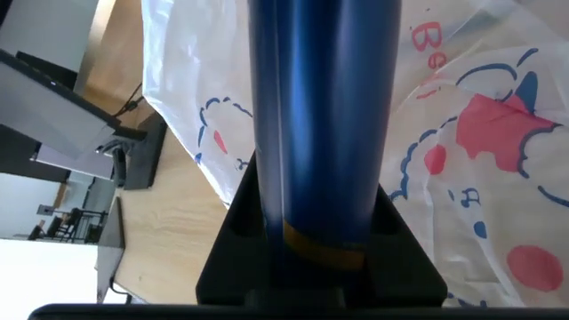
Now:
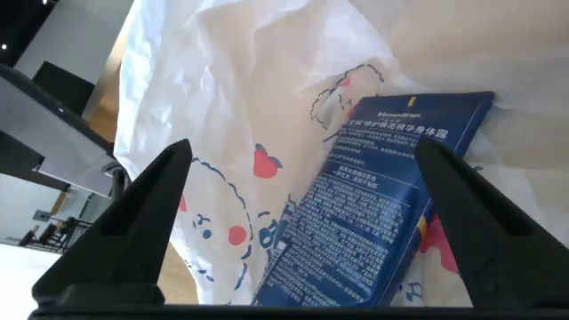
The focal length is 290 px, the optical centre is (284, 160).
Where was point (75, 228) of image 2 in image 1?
[80, 219]
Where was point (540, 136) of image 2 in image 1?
[558, 15]
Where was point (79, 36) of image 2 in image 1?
[50, 21]
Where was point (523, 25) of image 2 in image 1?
out of view
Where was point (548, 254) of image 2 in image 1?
on the gripper
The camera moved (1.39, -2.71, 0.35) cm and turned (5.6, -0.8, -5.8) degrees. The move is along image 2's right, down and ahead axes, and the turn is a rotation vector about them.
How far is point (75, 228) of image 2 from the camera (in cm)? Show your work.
In image 1: (80, 219)
Lens distortion: small
With the camera's turn undone = (80, 219) rotated by (-5.6, 0.8, 5.8) degrees = (75, 227)
Shift in y = 227 - 228 = -1 px, too small to triangulate
Depth by eye ≈ 451.1 cm
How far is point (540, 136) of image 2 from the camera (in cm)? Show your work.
In image 1: (558, 15)
Lens distortion: small
With the camera's turn undone = (558, 15) rotated by (-5.6, 0.8, 5.8) degrees = (567, 75)
Shift in y = 75 - 136 = -61 px
Pixels from centre = 75 - 160 = -85 px
Depth = (focal length * move down - pixels from centre * move ahead) / shift = (290 * (-2.71) - (-85) * 0.35) / (-61) = (-785.9 - (-29.75)) / (-61) = -756.15 / (-61) = 12.4 cm
